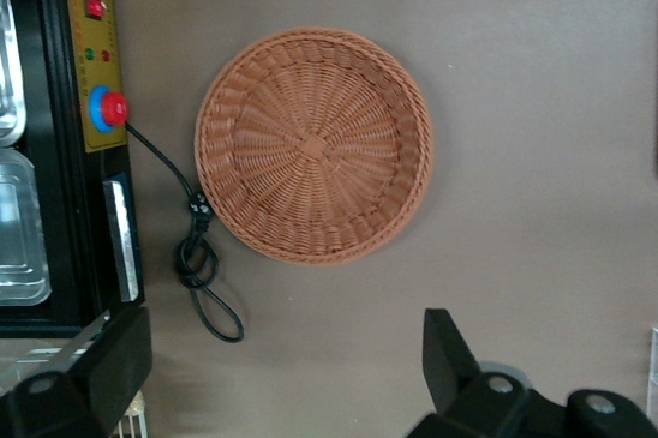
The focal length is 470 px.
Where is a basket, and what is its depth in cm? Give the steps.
Pixel: (315, 139)
Edge pixels: (195, 146), (432, 146)
Size in pixels = 432 - 195 = 237 px
Actual size ≈ 29.0 cm
Depth = focal length × actual size / size in pixels = 470 × 29.0 / 237 = 57.5 cm
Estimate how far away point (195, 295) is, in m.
0.67
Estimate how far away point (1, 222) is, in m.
0.56
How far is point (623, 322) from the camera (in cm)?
63.2
